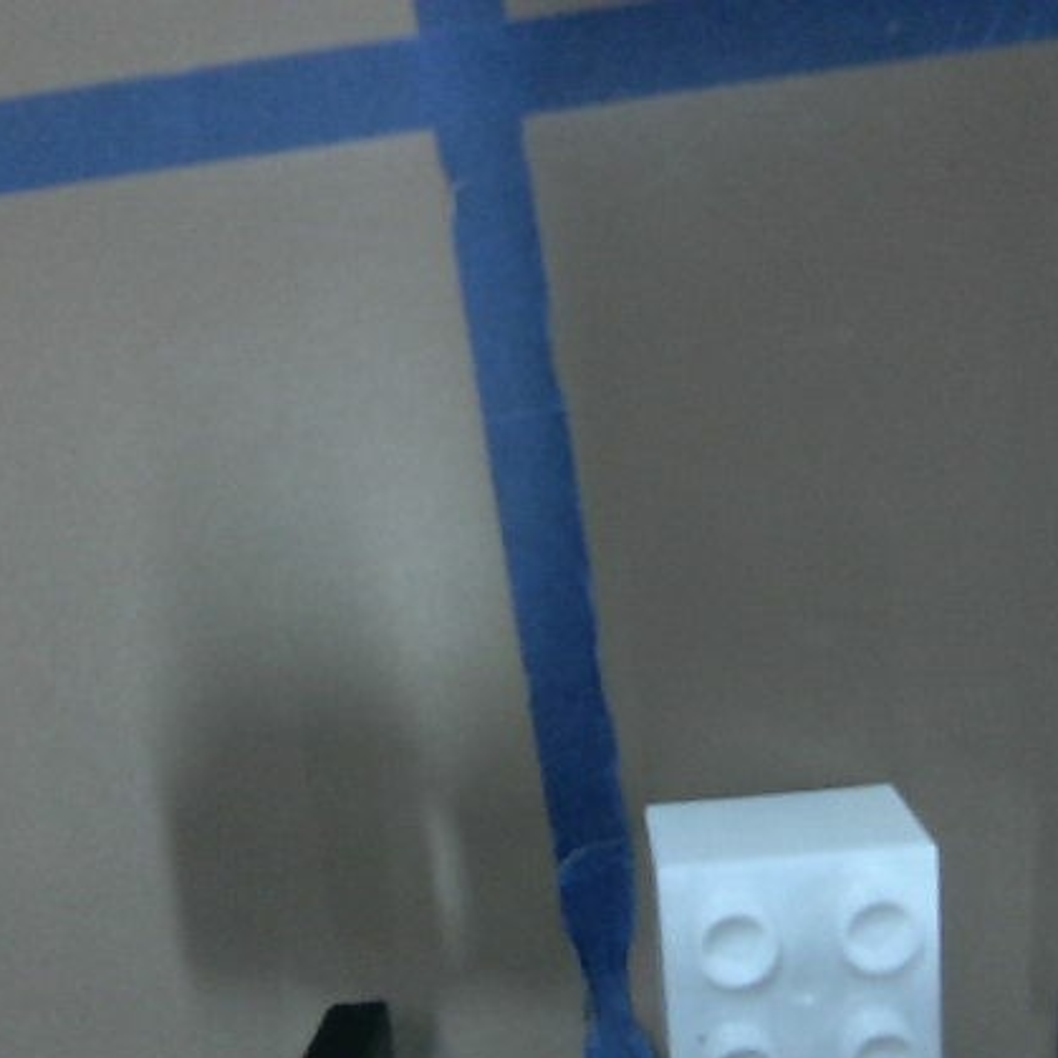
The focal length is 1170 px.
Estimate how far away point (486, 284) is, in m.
0.137
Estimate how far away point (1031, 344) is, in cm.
14.1
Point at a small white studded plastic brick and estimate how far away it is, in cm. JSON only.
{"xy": [799, 897], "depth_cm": 13.8}
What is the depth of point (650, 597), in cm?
14.6
